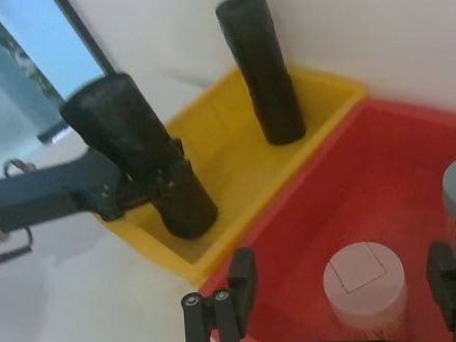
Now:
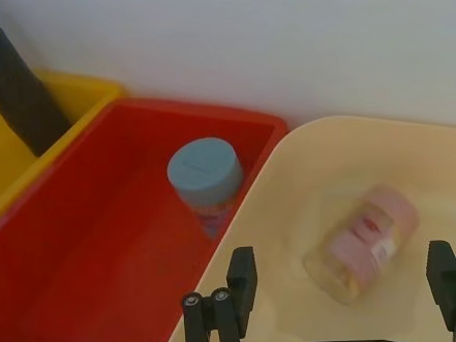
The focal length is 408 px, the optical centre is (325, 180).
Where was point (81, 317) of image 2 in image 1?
[323, 310]
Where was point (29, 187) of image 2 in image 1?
[293, 178]
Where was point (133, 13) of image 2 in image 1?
[410, 18]
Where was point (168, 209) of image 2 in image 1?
[403, 216]
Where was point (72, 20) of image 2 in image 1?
[339, 21]
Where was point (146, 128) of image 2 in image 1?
[389, 132]
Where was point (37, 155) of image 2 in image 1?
[273, 143]
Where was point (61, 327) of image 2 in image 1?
[305, 315]
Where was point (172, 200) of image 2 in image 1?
[407, 208]
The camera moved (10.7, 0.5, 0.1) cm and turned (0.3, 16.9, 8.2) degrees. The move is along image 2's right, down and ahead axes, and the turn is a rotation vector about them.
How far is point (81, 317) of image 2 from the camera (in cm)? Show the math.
Same point in image 1: (323, 310)
Lens distortion: small
Corrected for the turn = (323, 310) rotated by (-0.3, -16.9, -8.2) degrees = (219, 325)
Parallax in x = 219 - 81 = 138 px
Pixels from centre = 219 - 325 = -106 px
Depth = (focal length * move right - pixels from centre * move ahead) / parallax = (408 * 10.7 - (-106) * 0.1) / 138 = (4365.6 - (-10.6)) / 138 = 4376.2 / 138 = 31.7 cm
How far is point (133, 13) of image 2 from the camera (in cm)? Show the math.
Same point in image 1: (410, 18)
Lens distortion: small
Corrected for the turn = (410, 18) rotated by (-0.3, -16.9, -8.2) degrees = (265, 20)
Parallax in x = 265 - 133 = 132 px
Pixels from centre = 265 - 325 = -60 px
Depth = (focal length * move right - pixels from centre * move ahead) / parallax = (408 * 10.7 - (-60) * 0.1) / 132 = (4365.6 - (-6)) / 132 = 4371.6 / 132 = 33.1 cm
